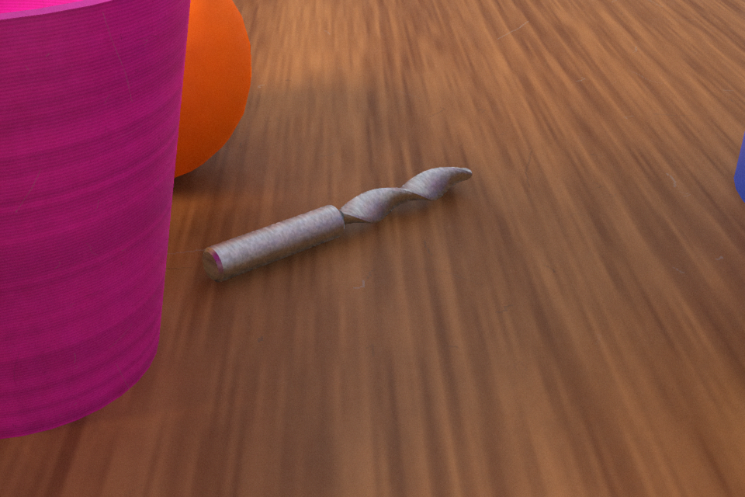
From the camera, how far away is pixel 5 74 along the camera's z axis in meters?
0.133

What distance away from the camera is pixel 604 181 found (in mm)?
278

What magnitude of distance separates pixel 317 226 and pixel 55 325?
0.274 ft

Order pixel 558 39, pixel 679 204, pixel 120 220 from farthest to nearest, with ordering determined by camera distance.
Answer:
pixel 558 39
pixel 679 204
pixel 120 220

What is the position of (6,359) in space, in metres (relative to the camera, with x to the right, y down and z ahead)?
(-0.062, 0.019, 0.162)

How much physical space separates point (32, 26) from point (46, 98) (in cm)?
1.1

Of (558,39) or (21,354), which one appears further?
(558,39)

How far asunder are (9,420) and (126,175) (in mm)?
51

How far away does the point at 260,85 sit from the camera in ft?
1.114

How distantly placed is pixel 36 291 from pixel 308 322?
0.220 ft

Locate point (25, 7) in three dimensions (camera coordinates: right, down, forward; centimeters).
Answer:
(-7.2, -5.0, 19.7)

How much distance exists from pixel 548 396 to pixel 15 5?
13.4 cm

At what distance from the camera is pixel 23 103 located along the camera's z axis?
13.7cm

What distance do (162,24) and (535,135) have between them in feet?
0.580

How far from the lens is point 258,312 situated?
21.2 cm

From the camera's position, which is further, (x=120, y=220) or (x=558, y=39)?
(x=558, y=39)

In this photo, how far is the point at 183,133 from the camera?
24.0cm

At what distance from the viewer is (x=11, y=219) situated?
14.7 centimetres

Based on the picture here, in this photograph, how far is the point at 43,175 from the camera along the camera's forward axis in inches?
5.73

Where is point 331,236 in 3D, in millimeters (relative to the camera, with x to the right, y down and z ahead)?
(-10, -3, 238)

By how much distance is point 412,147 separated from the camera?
11.63 inches

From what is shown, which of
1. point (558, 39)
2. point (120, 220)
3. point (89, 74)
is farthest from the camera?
point (558, 39)

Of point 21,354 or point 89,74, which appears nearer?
point 89,74
